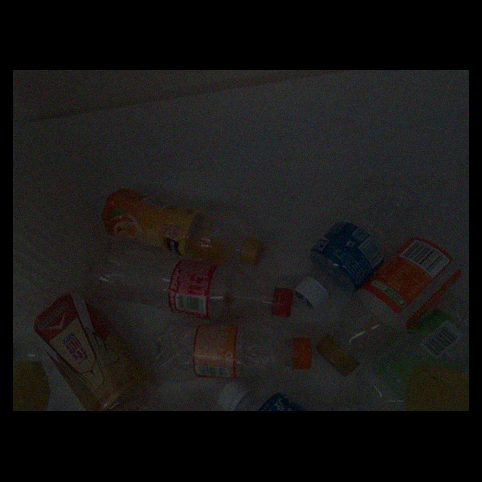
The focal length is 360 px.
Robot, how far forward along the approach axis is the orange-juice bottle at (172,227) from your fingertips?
The orange-juice bottle at (172,227): 31.7 cm.

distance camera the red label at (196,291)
Somewhere near 37.7 cm.

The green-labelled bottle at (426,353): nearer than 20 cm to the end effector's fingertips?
No.

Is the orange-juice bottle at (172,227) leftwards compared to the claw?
Yes.

